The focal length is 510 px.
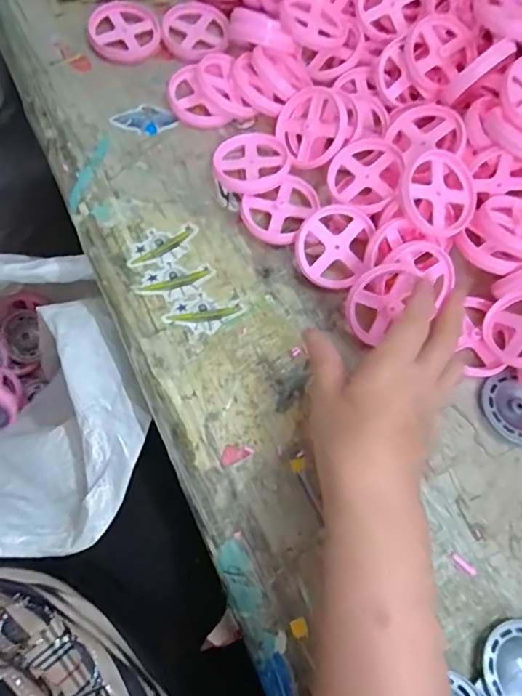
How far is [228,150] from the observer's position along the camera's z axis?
17.45 inches

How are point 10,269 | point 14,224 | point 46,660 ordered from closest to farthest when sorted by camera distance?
point 46,660
point 10,269
point 14,224

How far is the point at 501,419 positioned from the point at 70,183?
1.272ft

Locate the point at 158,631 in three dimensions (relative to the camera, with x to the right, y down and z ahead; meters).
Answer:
(-0.077, 0.215, 0.389)

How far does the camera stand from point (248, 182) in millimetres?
421

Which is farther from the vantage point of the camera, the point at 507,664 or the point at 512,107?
the point at 512,107

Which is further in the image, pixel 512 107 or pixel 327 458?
pixel 512 107

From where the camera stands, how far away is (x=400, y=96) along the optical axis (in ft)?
1.514

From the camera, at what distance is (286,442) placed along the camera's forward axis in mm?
367

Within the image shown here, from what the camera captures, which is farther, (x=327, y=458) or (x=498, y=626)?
(x=498, y=626)

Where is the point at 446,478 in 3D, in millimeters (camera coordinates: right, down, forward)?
(135, 95, 371)

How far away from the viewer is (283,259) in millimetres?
421

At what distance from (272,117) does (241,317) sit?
0.194m

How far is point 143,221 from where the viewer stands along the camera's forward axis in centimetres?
41.8

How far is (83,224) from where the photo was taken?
0.412 metres

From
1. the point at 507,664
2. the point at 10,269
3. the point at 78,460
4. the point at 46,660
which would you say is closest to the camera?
the point at 46,660

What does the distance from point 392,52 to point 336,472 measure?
387 millimetres

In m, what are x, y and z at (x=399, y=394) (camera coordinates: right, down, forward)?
(0.076, 0.025, 0.280)

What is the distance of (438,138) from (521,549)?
1.057 feet

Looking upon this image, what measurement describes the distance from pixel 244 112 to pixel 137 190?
0.388 feet

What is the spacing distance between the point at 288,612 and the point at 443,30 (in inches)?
19.29

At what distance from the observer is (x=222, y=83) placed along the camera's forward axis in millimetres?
451

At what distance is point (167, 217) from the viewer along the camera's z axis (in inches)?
16.60
